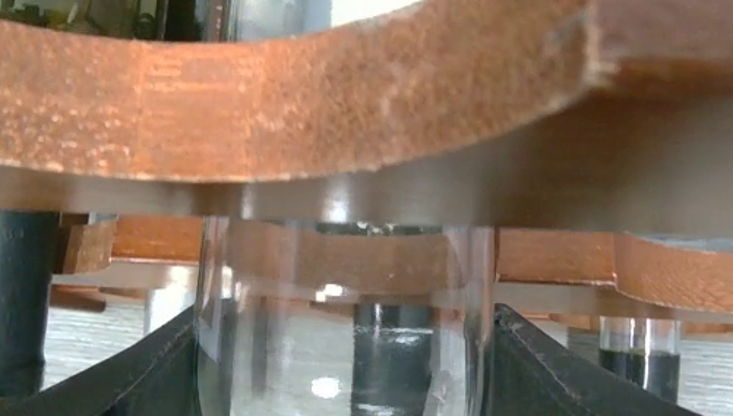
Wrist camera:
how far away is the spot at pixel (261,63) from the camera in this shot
6.8 cm.
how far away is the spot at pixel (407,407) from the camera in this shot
10.3 cm.
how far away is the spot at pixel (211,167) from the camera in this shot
6.6 cm.
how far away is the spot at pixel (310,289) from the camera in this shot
10.4 cm.
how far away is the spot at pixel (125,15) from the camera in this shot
16.2 cm.
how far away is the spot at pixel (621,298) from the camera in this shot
14.8 cm.
